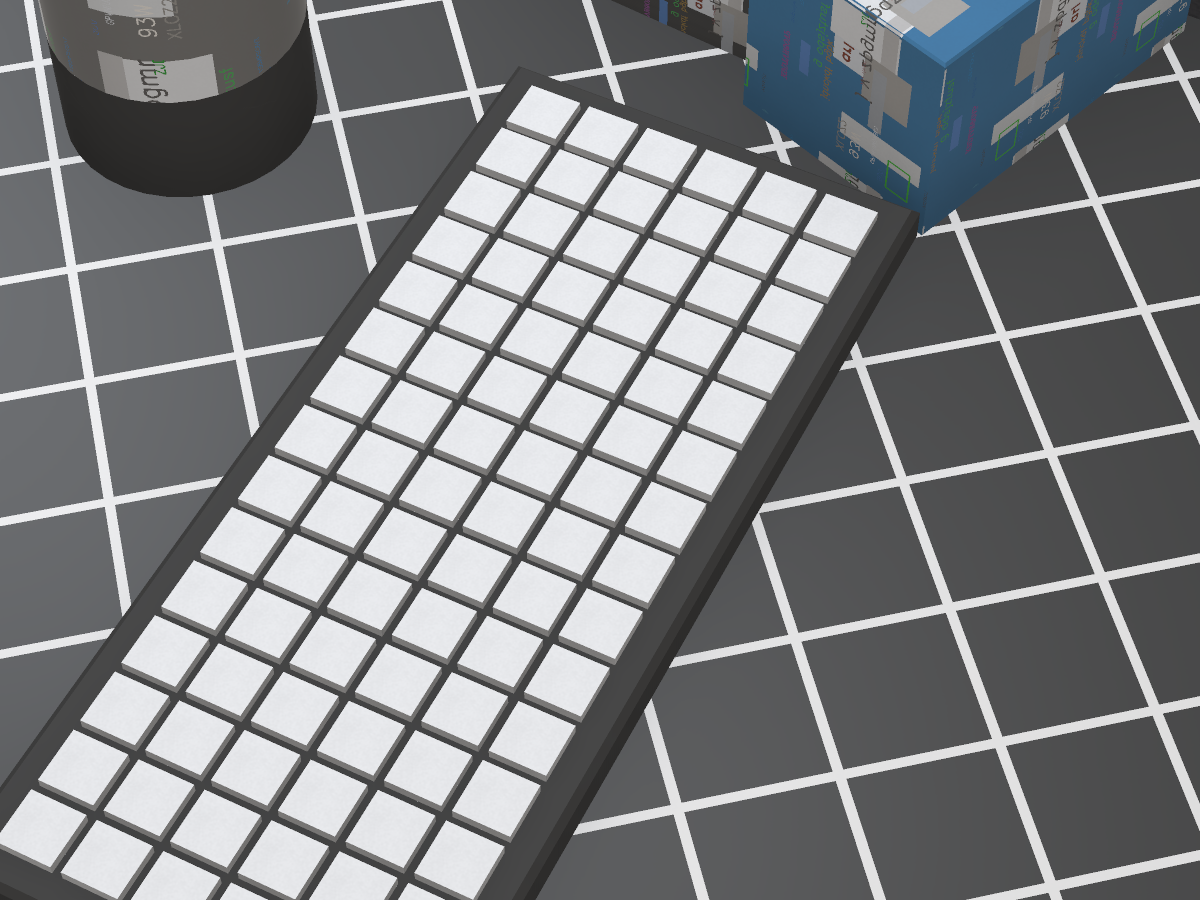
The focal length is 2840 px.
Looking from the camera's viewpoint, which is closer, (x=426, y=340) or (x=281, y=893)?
(x=281, y=893)

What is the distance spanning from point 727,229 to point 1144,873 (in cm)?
22.2

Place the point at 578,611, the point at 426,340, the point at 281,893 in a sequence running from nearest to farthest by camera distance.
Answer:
the point at 281,893 → the point at 578,611 → the point at 426,340

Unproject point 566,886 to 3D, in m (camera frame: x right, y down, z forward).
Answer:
(-0.008, 0.107, 0.698)

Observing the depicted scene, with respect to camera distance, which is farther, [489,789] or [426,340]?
[426,340]

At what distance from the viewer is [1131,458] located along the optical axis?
77.7 centimetres

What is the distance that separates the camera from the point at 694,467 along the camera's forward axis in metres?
0.754

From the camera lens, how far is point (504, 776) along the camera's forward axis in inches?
27.45

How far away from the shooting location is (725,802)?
2.337ft

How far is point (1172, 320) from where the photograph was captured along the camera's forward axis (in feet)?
2.643

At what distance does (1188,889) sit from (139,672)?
0.267 meters

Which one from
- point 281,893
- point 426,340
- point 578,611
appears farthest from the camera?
point 426,340

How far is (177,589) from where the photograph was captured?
2.396 feet

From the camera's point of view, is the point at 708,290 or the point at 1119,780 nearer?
the point at 1119,780

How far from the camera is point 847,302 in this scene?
791 millimetres

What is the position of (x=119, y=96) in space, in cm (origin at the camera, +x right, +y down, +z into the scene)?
(-13.6, -10.0, 80.2)

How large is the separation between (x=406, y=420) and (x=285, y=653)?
7.8 centimetres

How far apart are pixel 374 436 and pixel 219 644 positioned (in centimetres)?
7.5

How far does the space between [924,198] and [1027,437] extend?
79 millimetres

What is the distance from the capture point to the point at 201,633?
2.381ft

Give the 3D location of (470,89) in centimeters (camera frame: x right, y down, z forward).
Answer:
(-3.9, -10.9, 85.9)

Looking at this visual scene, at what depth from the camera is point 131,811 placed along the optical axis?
2.268 feet

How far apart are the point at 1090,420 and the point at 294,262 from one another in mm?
231
